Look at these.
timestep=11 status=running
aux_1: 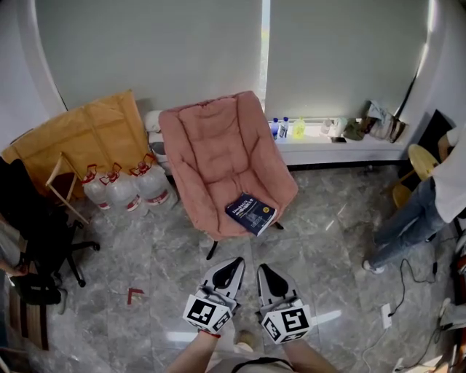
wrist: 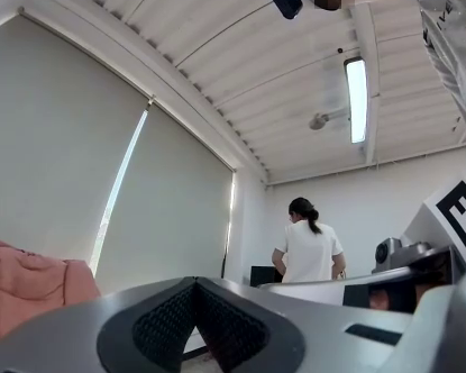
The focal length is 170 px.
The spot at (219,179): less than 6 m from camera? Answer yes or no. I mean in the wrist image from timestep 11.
Yes.
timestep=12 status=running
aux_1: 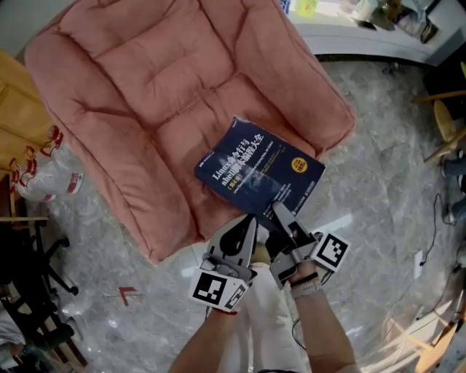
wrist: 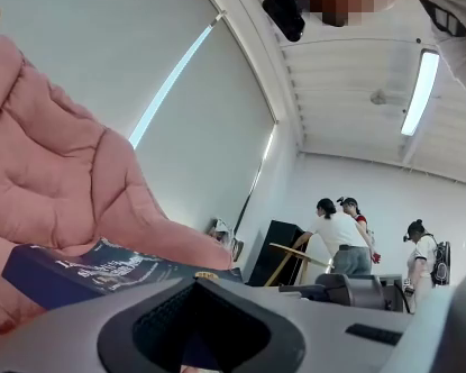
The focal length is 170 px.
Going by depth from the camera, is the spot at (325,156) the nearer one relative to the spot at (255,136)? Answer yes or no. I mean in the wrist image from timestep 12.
No.
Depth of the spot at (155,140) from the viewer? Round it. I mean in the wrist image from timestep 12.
1.0 m.
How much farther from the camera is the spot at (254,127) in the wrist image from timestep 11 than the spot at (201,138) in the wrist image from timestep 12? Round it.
1.1 m.
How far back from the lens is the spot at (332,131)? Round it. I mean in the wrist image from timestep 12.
2.8 m.
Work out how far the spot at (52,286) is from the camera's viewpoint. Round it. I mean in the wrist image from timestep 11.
0.4 m.
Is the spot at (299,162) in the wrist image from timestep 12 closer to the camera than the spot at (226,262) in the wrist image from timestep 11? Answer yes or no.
No.
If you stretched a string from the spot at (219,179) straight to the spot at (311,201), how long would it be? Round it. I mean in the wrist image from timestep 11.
1.7 m.
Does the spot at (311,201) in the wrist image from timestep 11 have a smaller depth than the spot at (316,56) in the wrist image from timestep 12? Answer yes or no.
No.
